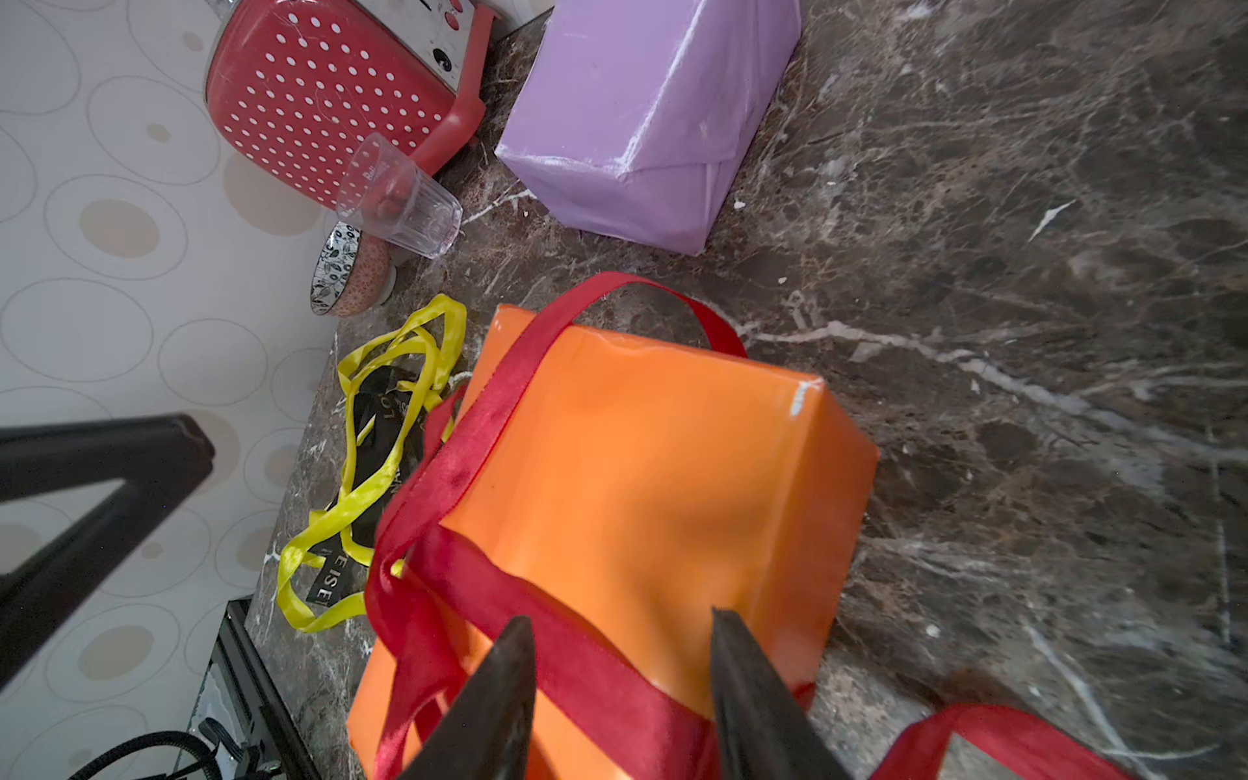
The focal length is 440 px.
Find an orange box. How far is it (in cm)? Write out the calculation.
Location: (669, 491)
Endpoints: (606, 636), (773, 366)
Size in the image = √((773 - 606)² + (636 - 366)²) = 317 px
Physical size ≈ 7.8 cm
Depth = focal length × physical size / size in the image = 440 × 7.8 / 317 = 10.8 cm
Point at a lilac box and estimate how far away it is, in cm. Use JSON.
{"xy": [652, 82], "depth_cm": 21.0}
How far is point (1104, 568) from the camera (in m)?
0.140
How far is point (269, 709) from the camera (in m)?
0.445
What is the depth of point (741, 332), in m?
0.237
